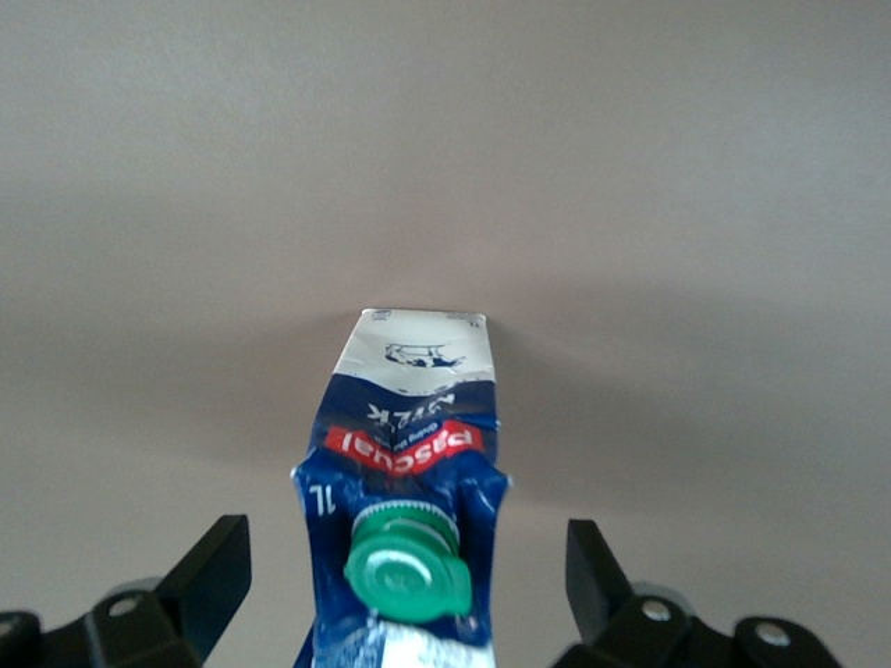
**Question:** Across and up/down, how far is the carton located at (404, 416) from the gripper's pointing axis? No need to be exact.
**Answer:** 5 mm to the left and 27 mm up.

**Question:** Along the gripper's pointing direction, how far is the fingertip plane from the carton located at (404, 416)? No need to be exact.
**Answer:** 33 mm.

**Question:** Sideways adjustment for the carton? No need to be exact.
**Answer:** 5 mm to the left.

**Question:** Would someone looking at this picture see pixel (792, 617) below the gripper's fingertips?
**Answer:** Yes.

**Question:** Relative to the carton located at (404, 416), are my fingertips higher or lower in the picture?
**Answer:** Lower.

